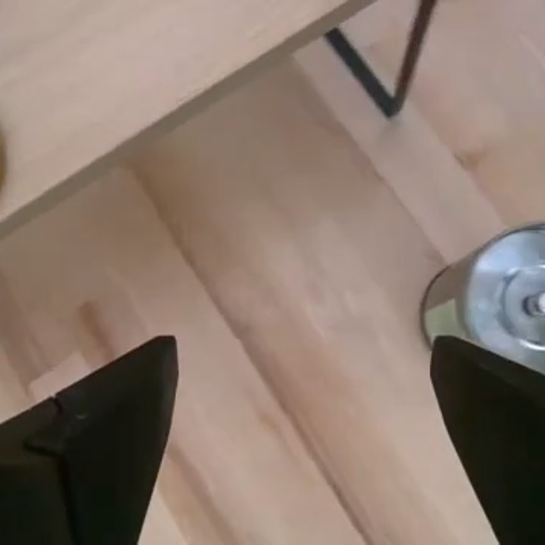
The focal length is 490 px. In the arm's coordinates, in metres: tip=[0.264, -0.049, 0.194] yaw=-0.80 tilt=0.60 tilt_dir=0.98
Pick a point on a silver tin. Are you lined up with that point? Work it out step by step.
Silver tin: pixel (538, 297)
Where the gripper would land, going straight down: (329, 381)
Offset right in the picture ≈ 0.098 m
Offset up in the picture ≈ 0.035 m
Picture right, in the arm's axes = (cos(yaw), sin(yaw)) = (cos(-0.80), sin(-0.80)) = (0.697, -0.717)
Picture up, in the arm's axes = (-sin(yaw), cos(yaw)) = (0.717, 0.697)
Move = offset right · picture right + offset up · picture up = 0.098 · (0.697, -0.717) + 0.035 · (0.717, 0.697) = (0.093, -0.046) m
New position = tip + move = (0.264, -0.049) + (0.093, -0.046) = (0.357, -0.095) m
Length of the move = √(0.093² + (-0.046)²) = 0.104 m
Lined up (within 0.02 m)? 0.104 ≥ 0.02, so no
